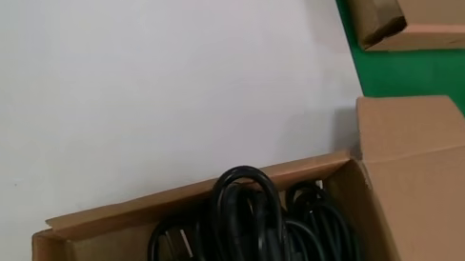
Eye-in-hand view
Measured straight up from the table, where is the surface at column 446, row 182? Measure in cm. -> 2.4
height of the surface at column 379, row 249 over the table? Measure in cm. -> 4.9
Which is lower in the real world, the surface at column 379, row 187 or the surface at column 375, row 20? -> surface at column 375, row 20
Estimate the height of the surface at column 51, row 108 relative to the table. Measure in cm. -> 0.0
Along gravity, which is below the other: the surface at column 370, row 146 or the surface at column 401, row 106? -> surface at column 401, row 106
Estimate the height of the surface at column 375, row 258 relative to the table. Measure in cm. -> 4.3
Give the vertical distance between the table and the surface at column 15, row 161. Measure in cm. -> 0.0
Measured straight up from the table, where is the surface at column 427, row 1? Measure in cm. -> 4.8
